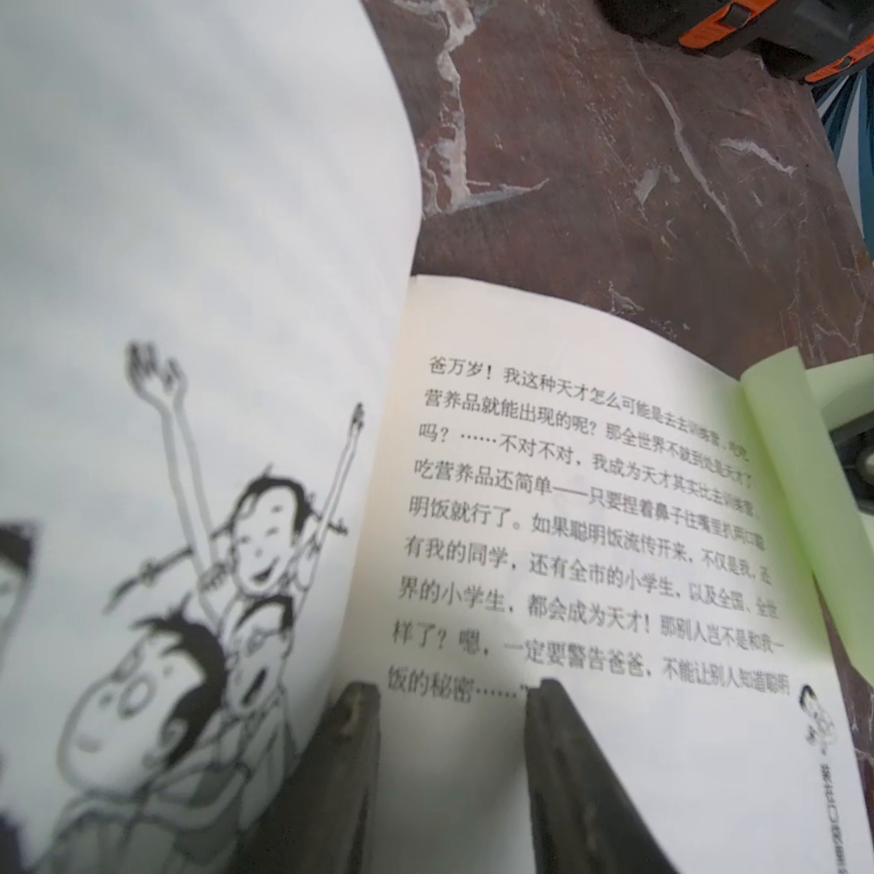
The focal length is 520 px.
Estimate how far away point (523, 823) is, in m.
0.10
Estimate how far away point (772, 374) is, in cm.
15.7
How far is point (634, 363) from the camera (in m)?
0.15
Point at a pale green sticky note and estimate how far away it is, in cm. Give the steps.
Pixel: (773, 384)
Edges: (802, 550), (864, 526)
Span in pixels = √((864 − 802)² + (550 − 526)²) = 66 px
Real span ≈ 1.8 cm
Distance from the camera = focal length × real span ÷ span in pixels = 520 × 1.8 ÷ 66 = 14.2 cm
